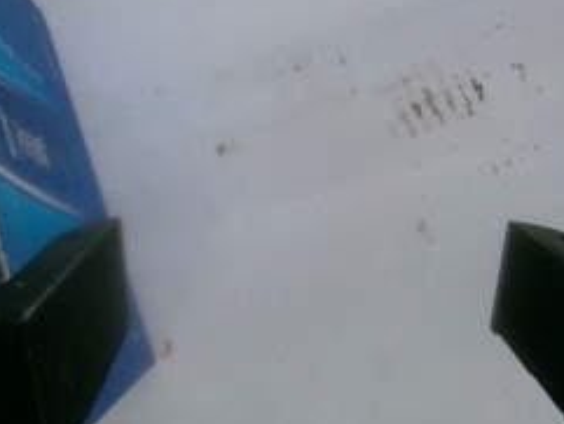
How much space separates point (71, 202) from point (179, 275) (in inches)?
3.76

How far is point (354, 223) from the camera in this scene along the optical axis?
0.343 meters

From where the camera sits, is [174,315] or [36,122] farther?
[174,315]

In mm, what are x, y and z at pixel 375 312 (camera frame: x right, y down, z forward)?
(62, 67, 339)

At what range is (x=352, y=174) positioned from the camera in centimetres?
34.6

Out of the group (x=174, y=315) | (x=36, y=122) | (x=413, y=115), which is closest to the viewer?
(x=36, y=122)

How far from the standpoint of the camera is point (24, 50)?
26.6 cm

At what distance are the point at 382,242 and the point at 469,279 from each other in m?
0.064

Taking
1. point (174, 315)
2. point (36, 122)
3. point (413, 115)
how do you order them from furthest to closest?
1. point (413, 115)
2. point (174, 315)
3. point (36, 122)

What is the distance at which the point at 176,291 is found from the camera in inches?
13.01

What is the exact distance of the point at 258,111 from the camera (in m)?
0.346

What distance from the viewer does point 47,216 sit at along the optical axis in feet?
0.716

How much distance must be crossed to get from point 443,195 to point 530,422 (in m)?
0.163

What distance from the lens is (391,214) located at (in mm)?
346

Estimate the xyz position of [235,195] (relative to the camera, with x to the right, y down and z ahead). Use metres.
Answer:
(-0.031, -0.011, 0.339)

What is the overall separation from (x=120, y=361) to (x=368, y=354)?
0.532ft

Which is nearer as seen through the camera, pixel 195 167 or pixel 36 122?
pixel 36 122

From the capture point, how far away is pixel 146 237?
13.08 inches

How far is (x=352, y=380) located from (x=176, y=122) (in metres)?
0.208

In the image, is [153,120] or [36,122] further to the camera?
[153,120]

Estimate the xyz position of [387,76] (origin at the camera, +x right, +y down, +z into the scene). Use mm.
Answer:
(72, -92, 354)

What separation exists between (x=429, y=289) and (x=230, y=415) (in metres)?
0.157

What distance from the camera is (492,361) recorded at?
34.2 centimetres
